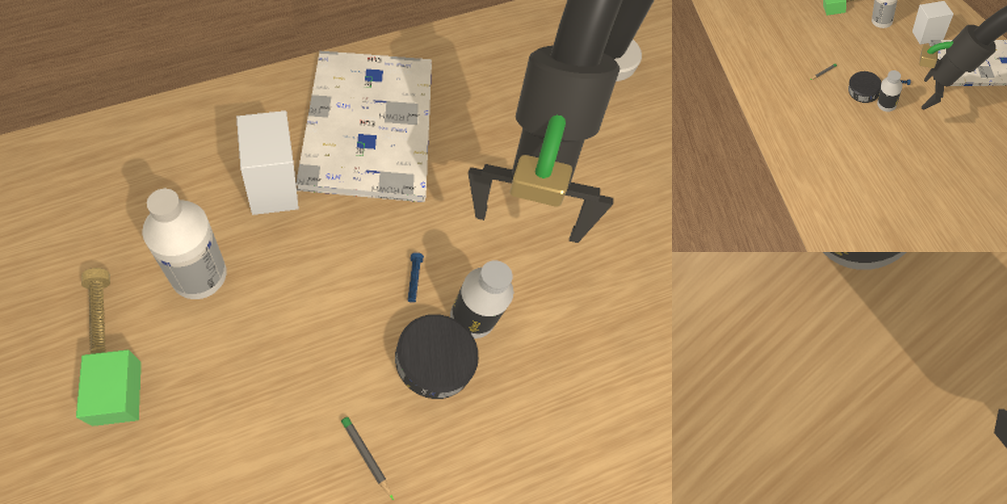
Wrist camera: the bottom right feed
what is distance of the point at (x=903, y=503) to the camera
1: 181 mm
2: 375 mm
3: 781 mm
1
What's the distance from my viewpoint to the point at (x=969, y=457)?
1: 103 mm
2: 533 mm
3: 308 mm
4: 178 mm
4
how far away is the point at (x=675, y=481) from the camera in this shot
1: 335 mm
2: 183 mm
2
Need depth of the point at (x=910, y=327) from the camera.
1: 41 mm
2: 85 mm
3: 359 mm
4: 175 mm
4
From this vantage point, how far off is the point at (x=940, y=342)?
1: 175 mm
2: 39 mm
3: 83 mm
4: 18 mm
1
